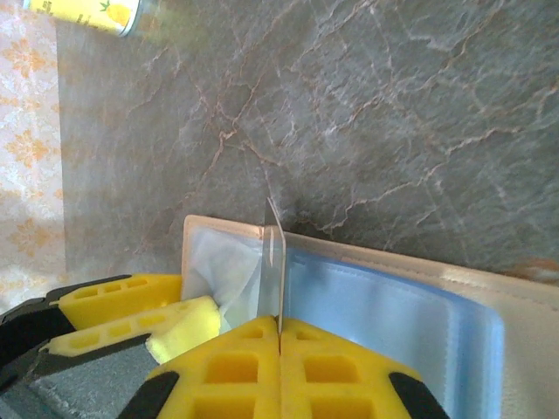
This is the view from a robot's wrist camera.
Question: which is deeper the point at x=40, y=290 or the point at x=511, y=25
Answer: the point at x=40, y=290

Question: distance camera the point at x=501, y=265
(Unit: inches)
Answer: about 3.0 in

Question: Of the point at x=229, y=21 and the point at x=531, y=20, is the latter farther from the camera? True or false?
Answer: false

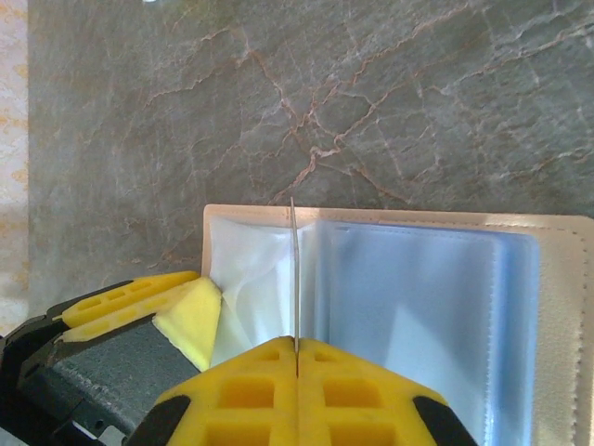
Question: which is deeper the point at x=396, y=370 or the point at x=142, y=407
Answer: the point at x=142, y=407

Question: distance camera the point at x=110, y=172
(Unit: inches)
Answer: about 10.8 in

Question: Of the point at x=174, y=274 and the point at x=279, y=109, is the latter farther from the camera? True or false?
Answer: false

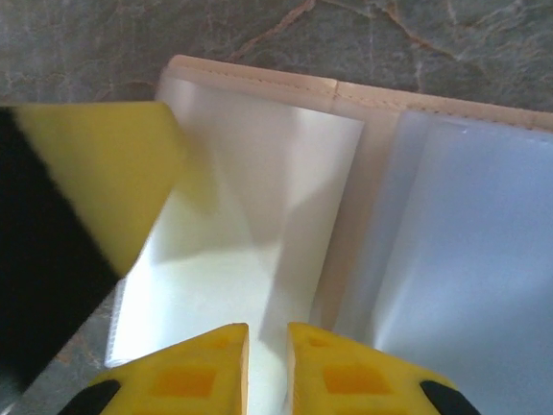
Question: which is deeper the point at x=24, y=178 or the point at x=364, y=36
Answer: the point at x=364, y=36

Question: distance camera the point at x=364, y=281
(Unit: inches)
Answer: about 3.8 in

